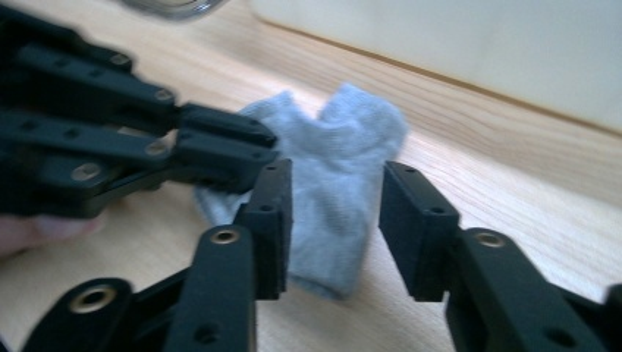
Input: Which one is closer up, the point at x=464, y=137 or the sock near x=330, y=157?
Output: the sock near x=330, y=157
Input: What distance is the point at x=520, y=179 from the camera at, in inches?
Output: 5.6in
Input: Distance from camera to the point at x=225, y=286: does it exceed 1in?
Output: yes
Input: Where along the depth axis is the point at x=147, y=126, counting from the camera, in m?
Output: 0.128m
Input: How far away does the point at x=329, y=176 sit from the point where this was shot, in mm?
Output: 120mm
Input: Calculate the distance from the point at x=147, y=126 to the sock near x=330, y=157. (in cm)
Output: 7.5cm
